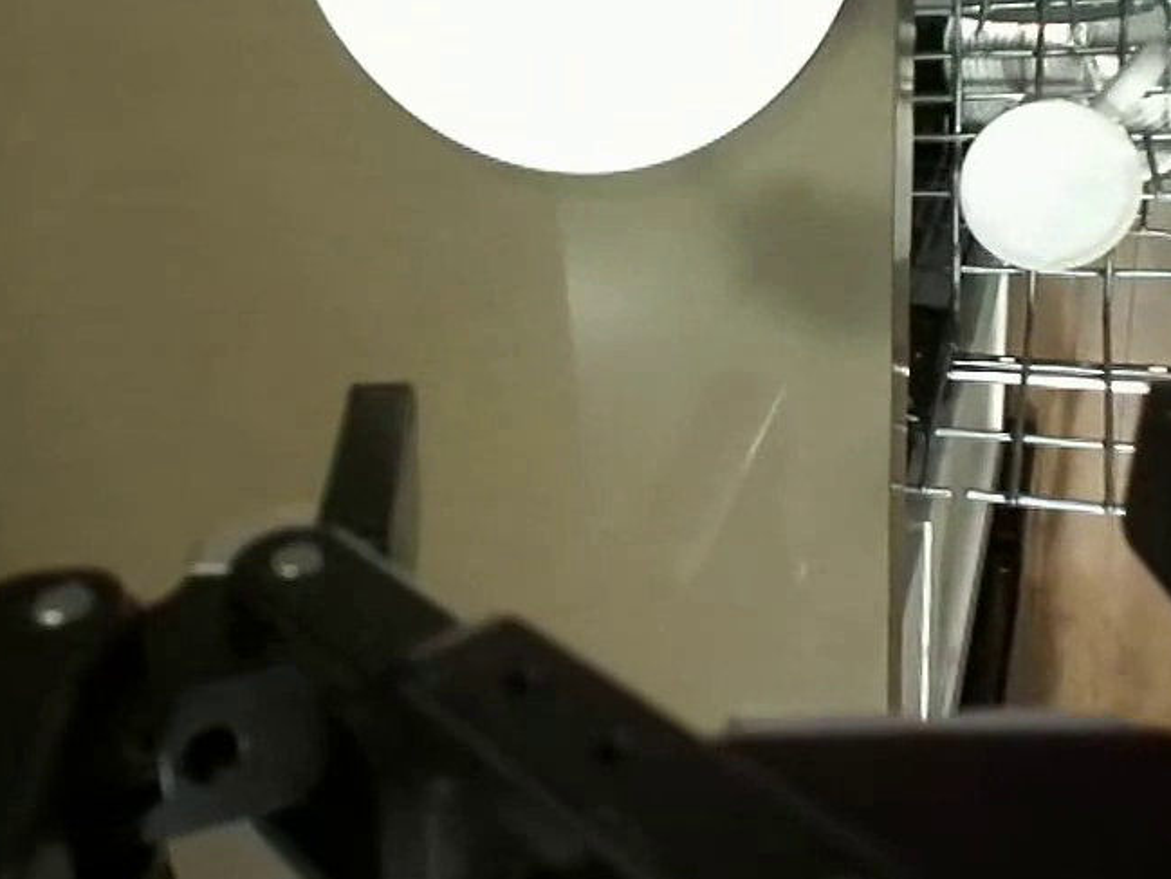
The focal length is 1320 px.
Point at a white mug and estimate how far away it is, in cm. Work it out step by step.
Location: (1049, 186)
Edges: (1048, 99), (1115, 247)
Size in pixels = sqrt((1115 - 1048)^2 + (247 - 99)^2) = 162 px
Actual size ≈ 7.7 cm
Depth = focal length * actual size / size in pixels = 1320 * 7.7 / 162 = 62.7 cm
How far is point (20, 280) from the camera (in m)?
0.591
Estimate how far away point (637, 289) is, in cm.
47.8
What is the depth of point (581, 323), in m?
0.492
